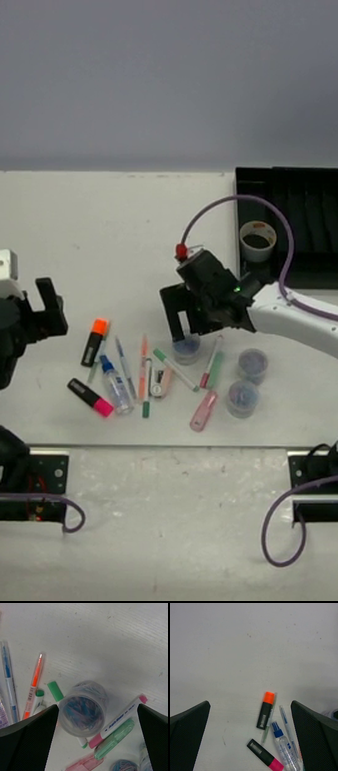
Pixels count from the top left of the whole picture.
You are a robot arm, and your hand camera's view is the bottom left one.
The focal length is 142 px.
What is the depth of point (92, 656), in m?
0.19
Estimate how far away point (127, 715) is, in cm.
20.8
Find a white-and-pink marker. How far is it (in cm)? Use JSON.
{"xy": [121, 720], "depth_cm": 21.2}
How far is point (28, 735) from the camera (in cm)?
8.6
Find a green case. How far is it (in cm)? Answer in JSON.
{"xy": [114, 738], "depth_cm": 21.2}
